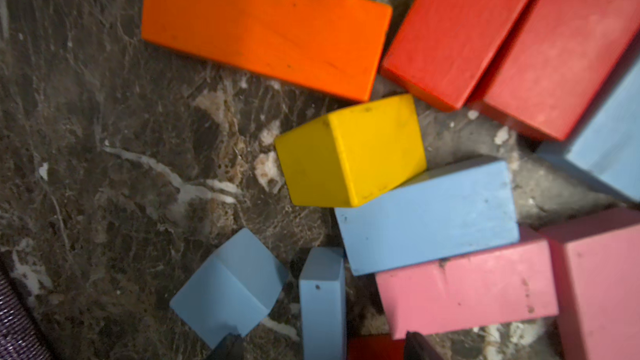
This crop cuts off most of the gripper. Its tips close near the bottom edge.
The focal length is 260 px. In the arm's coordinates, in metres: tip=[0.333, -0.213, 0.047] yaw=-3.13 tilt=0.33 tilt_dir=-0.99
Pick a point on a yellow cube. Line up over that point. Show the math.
Yellow cube: at (347, 157)
Spot straight below the gripper: (319, 341)
Offset right in the image ≈ 0.010 m
Offset up in the image ≈ 0.063 m
Image right, in the arm's axes = (cos(yaw), sin(yaw)) = (cos(-3.13), sin(-3.13)) = (-1.000, -0.012)
Image up, in the arm's axes = (-sin(yaw), cos(yaw)) = (0.012, -1.000)
Move = offset right × image right + offset up × image up = 0.010 × (-1.000, -0.012) + 0.063 × (0.012, -1.000) = (-0.009, -0.063) m
Goal = tip + move = (0.333, -0.213) + (-0.009, -0.063) = (0.324, -0.276) m
Length of the move = √((-0.009)² + (-0.063)²) = 0.064 m
Already lined up (within 0.02 m)? 0.064 ≥ 0.02, so no
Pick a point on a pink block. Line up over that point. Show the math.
Pink block: at (484, 287)
Spot straight below the gripper: (319, 341)
Offset right in the image ≈ 0.059 m
Offset up in the image ≈ 0.018 m
Image right, in the arm's axes = (cos(yaw), sin(yaw)) = (cos(-3.13), sin(-3.13)) = (-1.000, -0.012)
Image up, in the arm's axes = (-sin(yaw), cos(yaw)) = (0.012, -1.000)
Move = offset right × image right + offset up × image up = 0.059 × (-1.000, -0.012) + 0.018 × (0.012, -1.000) = (-0.059, -0.019) m
Goal = tip + move = (0.333, -0.213) + (-0.059, -0.019) = (0.274, -0.232) m
Length of the move = √((-0.059)² + (-0.019)²) = 0.062 m
Already lined up (within 0.02 m)? 0.062 ≥ 0.02, so no
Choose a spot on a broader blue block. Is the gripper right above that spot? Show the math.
Broader blue block: at (448, 215)
Spot straight below the gripper: (319, 341)
Offset right in the image ≈ 0.045 m
Offset up in the image ≈ 0.043 m
Image right, in the arm's axes = (cos(yaw), sin(yaw)) = (cos(-3.13), sin(-3.13)) = (-1.000, -0.012)
Image up, in the arm's axes = (-sin(yaw), cos(yaw)) = (0.012, -1.000)
Move = offset right × image right + offset up × image up = 0.045 × (-1.000, -0.012) + 0.043 × (0.012, -1.000) = (-0.044, -0.044) m
Goal = tip + move = (0.333, -0.213) + (-0.044, -0.044) = (0.289, -0.257) m
Length of the move = √((-0.044)² + (-0.044)²) = 0.062 m
Lined up (within 0.02 m)? 0.062 ≥ 0.02, so no
